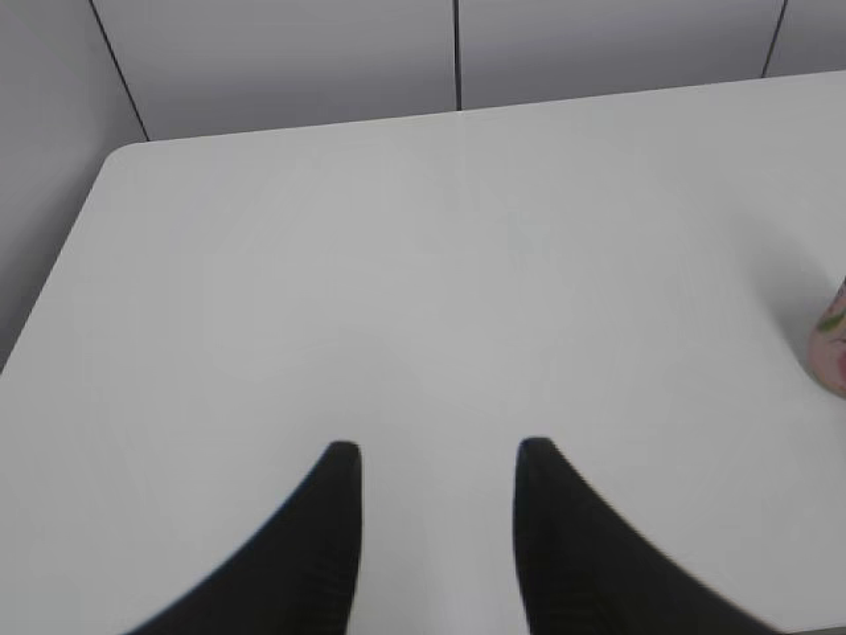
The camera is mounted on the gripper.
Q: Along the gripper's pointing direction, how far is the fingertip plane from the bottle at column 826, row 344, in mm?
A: About 280 mm.
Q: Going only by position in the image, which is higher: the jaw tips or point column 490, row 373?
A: Point column 490, row 373 is higher in the image.
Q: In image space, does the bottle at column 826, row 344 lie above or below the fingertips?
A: In the photo, the bottle at column 826, row 344 is above the fingertips.
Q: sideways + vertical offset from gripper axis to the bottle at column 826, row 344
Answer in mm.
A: The gripper should go 251 mm right and 102 mm down.
